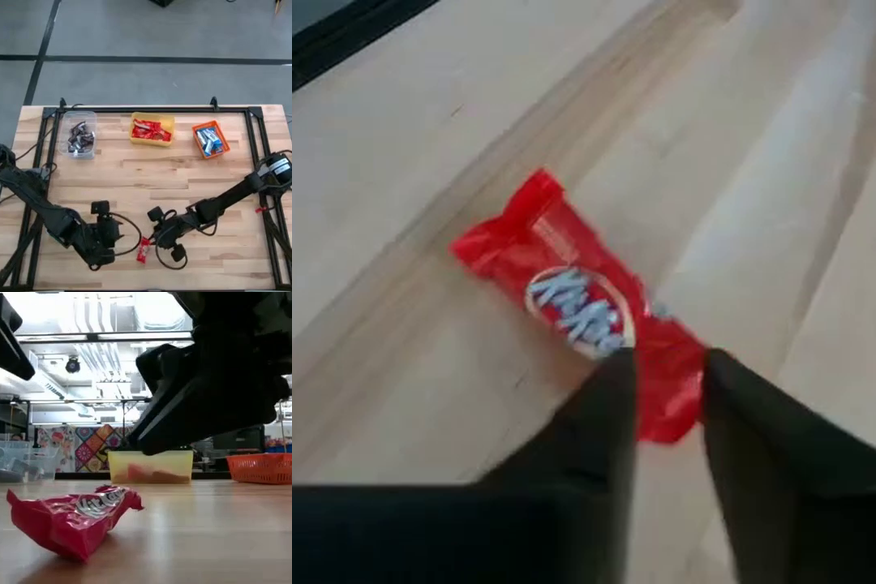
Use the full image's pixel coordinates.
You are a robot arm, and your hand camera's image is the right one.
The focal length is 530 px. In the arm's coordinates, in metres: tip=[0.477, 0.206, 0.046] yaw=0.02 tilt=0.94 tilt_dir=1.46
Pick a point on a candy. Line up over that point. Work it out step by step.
Candy: at (581, 318)
Where the gripper would land: (658, 411)
Offset right in the picture ≈ -0.020 m
Offset up in the picture ≈ 0.024 m
Picture right, in the arm's axes = (cos(yaw), sin(yaw)) = (cos(0.02), sin(0.02)) = (1.000, 0.020)
Picture up, in the arm's axes = (-sin(yaw), cos(yaw)) = (-0.020, 1.000)
Move = offset right × picture right + offset up × picture up = -0.020 × (1.000, 0.020) + 0.024 × (-0.020, 1.000) = (-0.020, 0.024) m
Goal = tip + move = (0.477, 0.206) + (-0.020, 0.024) = (0.457, 0.230) m
Distance to move = √((-0.020)² + 0.024²) = 0.031 m
Lined up already (within 0.02 m)? 0.031 ≥ 0.02, so no
